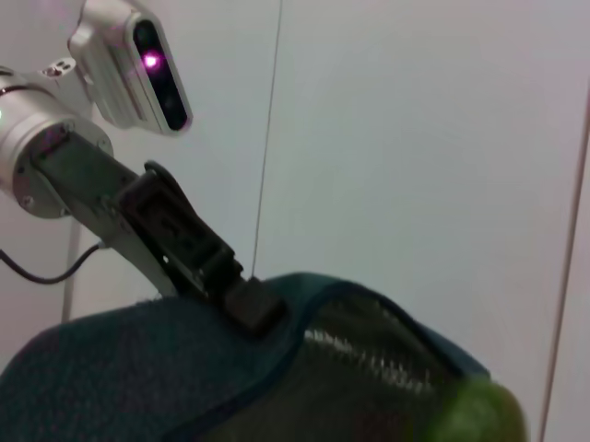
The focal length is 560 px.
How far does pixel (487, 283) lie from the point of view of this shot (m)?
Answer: Its depth is about 0.391 m.
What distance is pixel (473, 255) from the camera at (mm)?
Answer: It's 401 mm away.
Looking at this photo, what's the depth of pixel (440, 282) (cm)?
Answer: About 42.7 cm.
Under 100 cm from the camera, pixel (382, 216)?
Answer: yes
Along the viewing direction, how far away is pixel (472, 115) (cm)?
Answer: Roughly 39.9 cm from the viewpoint.
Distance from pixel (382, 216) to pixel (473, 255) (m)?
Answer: Somewhere around 0.096 m.
